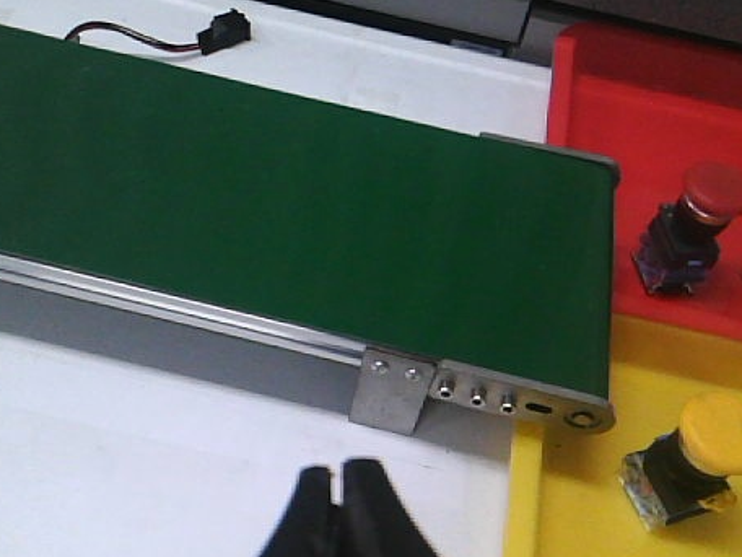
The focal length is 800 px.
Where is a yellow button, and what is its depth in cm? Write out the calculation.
Location: (724, 438)
Edge pixels: (724, 393), (724, 474)
Apparent span = 474 - 393 = 81 px
True span ~ 3.6 cm
Depth = focal length * true span / apparent span = 800 * 3.6 / 81 = 35.6 cm
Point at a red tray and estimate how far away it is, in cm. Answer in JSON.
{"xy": [659, 105], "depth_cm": 57.5}
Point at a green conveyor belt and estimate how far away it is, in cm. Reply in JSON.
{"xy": [384, 232], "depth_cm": 39.4}
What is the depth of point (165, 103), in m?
0.430
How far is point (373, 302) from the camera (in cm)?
36.9
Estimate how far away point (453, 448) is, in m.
0.407
